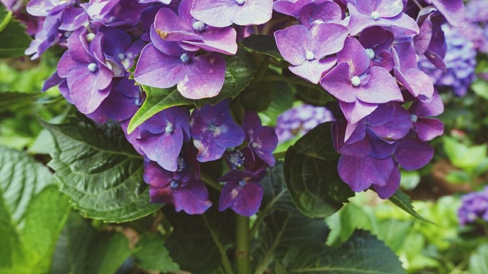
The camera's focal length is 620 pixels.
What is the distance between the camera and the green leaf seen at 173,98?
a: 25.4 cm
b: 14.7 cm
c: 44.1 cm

a

